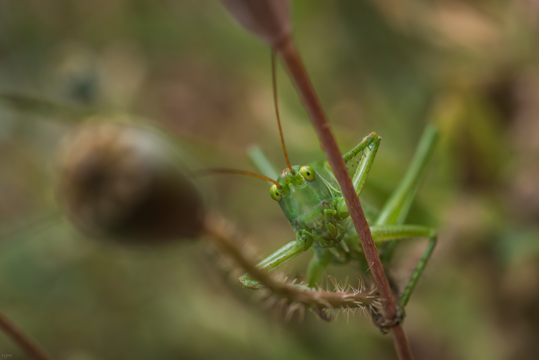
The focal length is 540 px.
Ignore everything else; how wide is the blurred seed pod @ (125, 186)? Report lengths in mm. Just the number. 13
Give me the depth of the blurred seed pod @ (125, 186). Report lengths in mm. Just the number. 58
